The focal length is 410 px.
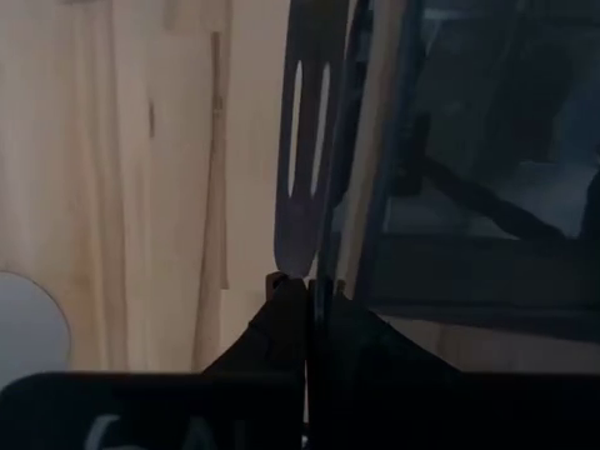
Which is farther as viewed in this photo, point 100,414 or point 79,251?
point 79,251

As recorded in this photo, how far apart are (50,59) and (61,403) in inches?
10.48

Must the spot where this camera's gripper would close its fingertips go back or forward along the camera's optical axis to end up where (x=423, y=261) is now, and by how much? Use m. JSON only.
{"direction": "forward", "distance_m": 0.130}

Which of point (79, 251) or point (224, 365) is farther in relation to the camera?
point (79, 251)

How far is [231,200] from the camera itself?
24.7 centimetres

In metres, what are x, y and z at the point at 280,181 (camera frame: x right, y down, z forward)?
(-0.012, -0.026, 0.240)

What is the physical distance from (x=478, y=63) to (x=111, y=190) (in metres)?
0.225

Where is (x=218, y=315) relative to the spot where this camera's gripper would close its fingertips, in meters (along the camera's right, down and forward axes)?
(-0.059, 0.041, 0.161)

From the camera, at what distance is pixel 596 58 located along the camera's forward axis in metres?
0.212

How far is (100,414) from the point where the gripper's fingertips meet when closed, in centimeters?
8.0

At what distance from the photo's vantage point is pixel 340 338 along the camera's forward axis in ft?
0.242

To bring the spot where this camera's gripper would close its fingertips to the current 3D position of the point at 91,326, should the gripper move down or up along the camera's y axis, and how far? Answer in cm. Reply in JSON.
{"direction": "down", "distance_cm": 5.5}

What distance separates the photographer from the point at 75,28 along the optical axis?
22.7 cm

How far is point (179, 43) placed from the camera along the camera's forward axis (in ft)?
0.734

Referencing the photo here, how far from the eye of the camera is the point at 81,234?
0.265 m

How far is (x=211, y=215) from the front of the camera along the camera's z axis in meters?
0.251

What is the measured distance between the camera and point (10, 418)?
0.105ft

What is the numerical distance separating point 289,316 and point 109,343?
0.260m

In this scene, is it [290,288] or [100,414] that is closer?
[100,414]

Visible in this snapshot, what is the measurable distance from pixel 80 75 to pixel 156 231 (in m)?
0.104

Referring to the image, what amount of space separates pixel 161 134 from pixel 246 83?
0.060 metres

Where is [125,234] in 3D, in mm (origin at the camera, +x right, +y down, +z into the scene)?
(-116, 6, 262)

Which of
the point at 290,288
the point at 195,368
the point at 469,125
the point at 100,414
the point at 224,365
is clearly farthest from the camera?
the point at 195,368

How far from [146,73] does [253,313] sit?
16.2 centimetres

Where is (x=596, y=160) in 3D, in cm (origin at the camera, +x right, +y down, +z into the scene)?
(15.9, -3.5, 22.6)

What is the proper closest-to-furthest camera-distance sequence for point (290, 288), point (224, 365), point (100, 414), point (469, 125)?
1. point (100, 414)
2. point (224, 365)
3. point (290, 288)
4. point (469, 125)

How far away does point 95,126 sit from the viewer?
9.55 inches
